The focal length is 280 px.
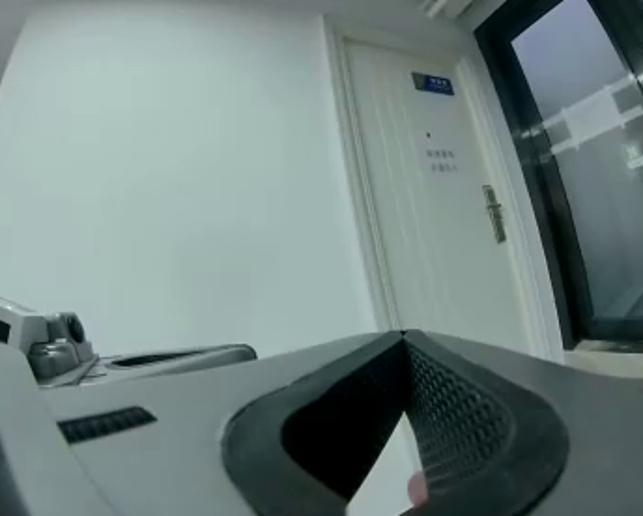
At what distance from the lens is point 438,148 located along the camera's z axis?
1.26 meters

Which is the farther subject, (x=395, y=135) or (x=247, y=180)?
(x=395, y=135)

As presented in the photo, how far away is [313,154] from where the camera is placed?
1060mm

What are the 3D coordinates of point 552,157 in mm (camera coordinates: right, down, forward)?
(1386, -571, 1261)

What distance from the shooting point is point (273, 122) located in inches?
40.22

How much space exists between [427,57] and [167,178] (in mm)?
1476

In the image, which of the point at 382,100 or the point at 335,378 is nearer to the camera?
the point at 335,378

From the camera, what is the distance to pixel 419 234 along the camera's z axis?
3.930ft

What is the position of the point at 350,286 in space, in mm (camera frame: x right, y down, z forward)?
(105, 109, 1069)

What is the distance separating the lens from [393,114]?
1.20 meters

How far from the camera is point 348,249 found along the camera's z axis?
3.534 feet

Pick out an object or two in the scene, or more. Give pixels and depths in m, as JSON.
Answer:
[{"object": "handle", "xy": [494, 214], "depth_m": 1.333}, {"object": "white door", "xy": [445, 206], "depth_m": 1.249}]

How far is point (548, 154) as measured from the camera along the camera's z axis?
4.199ft

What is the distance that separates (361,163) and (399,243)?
1.235 feet

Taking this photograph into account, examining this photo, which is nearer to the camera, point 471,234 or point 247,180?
point 247,180

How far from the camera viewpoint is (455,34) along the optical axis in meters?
1.36

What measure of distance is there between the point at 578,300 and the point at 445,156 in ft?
4.14

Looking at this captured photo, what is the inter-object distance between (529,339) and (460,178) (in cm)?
103.7
